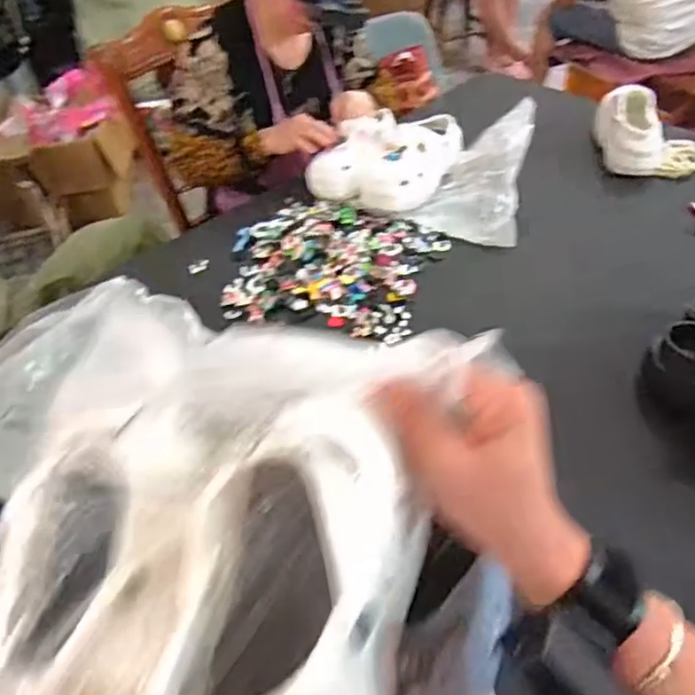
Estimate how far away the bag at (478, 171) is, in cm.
109.6
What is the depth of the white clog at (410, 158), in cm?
113.6
